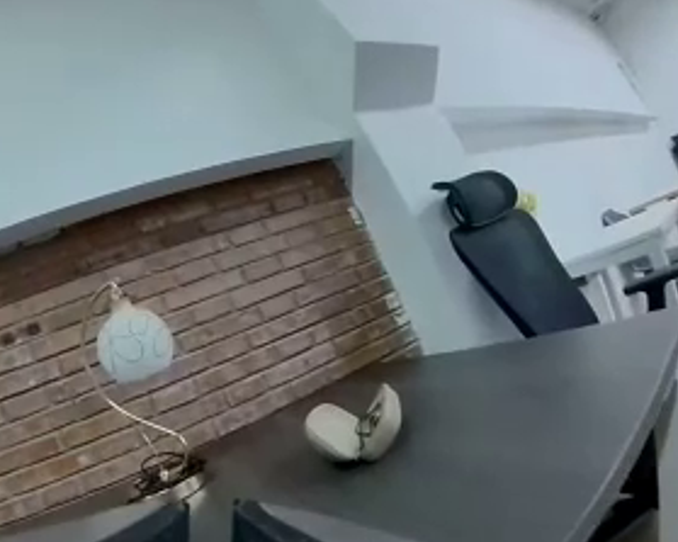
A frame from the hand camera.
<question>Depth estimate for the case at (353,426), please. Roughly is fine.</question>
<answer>roughly 52 centimeters</answer>
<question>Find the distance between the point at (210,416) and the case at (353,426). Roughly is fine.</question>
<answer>roughly 49 centimeters</answer>
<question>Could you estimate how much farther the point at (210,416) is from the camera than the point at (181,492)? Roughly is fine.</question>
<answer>roughly 35 centimeters</answer>
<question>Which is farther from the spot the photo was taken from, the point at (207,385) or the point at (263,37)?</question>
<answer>the point at (263,37)</answer>
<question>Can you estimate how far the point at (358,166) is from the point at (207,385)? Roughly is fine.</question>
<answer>roughly 84 centimeters</answer>
